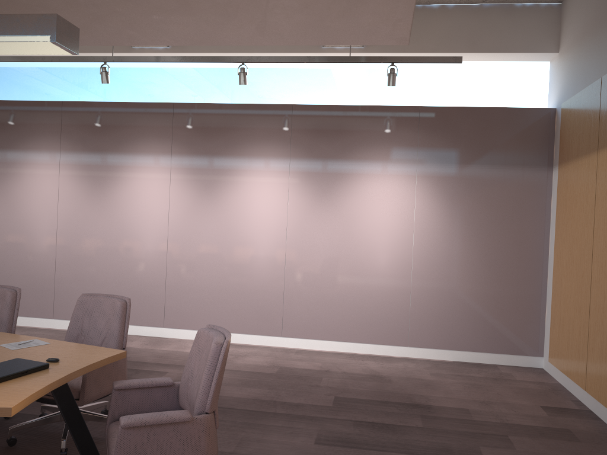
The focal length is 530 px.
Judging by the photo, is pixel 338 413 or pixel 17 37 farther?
pixel 338 413

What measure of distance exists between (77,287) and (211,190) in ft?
7.35

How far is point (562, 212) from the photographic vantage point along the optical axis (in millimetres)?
5725

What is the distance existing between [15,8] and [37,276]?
4.09 metres

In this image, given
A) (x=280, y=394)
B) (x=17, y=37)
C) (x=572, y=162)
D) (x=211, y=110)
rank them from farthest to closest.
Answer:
1. (x=211, y=110)
2. (x=572, y=162)
3. (x=280, y=394)
4. (x=17, y=37)

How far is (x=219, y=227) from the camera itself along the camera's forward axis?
22.0 ft

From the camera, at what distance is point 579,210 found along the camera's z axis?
206 inches

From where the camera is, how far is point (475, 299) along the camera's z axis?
625 cm

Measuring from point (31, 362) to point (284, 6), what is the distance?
9.14 feet

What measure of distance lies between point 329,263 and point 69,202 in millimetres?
3564

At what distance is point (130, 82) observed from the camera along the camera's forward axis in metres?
7.21

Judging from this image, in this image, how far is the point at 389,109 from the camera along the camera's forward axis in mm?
6384

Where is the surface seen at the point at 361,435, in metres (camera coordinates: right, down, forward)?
(0.43, 1.56, 3.94)

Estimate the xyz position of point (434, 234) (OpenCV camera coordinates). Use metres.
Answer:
(1.57, 0.09, 6.32)

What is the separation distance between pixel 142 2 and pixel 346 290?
3.97m

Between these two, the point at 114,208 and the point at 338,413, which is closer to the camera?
the point at 338,413

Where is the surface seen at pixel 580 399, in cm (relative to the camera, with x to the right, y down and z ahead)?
(263, 164, 500)

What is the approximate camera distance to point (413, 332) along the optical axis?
6.35 m

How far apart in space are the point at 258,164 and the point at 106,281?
99.8 inches

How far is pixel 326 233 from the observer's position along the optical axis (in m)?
6.50

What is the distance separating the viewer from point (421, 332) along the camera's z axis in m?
6.34

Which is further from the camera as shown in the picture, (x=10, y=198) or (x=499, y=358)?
(x=10, y=198)

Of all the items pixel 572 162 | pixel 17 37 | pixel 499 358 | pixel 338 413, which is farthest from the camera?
pixel 499 358
